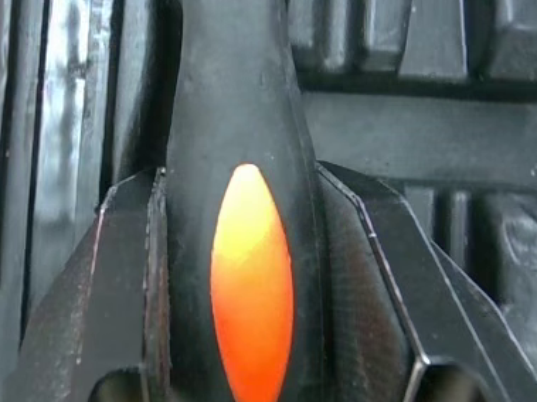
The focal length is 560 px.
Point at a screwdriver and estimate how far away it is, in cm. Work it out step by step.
Position in the image: (235, 31)
Endpoints: (166, 198), (319, 192)
Size in the image = √((319 - 166)² + (198 - 192)²) = 153 px
Physical size ≈ 2.3 cm
Depth = focal length × physical size / size in the image = 560 × 2.3 / 153 = 8.4 cm
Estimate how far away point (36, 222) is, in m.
0.093
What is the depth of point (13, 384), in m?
0.057
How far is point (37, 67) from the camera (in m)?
0.095
